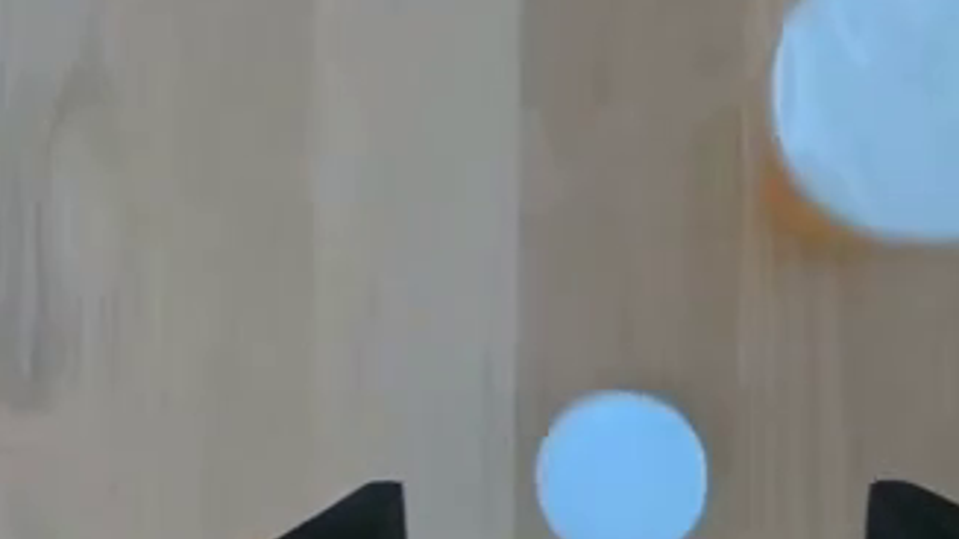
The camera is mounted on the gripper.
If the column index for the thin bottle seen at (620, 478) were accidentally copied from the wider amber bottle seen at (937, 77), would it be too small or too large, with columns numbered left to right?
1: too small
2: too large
2: too large

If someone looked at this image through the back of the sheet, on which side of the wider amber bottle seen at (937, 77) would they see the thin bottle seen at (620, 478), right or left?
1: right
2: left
1: right

